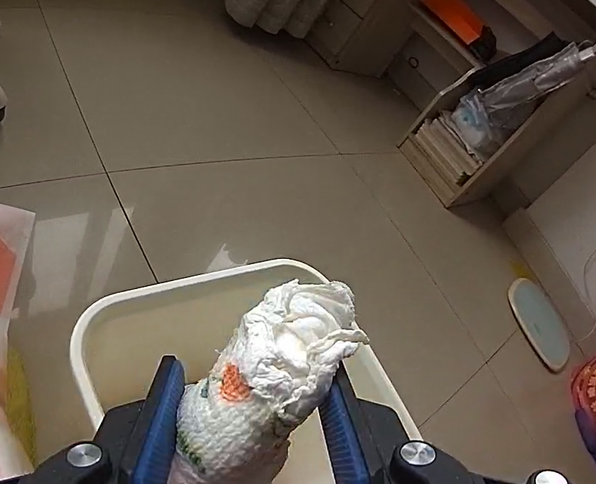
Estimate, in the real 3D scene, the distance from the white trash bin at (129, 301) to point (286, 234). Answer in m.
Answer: around 0.554 metres
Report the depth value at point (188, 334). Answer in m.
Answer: around 0.355 metres
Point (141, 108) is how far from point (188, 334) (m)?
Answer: around 0.626 metres
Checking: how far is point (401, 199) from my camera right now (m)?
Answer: around 1.129 metres
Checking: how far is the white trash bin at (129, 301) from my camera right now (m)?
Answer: around 0.282 metres
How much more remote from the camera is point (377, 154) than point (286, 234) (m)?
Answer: around 0.391 metres
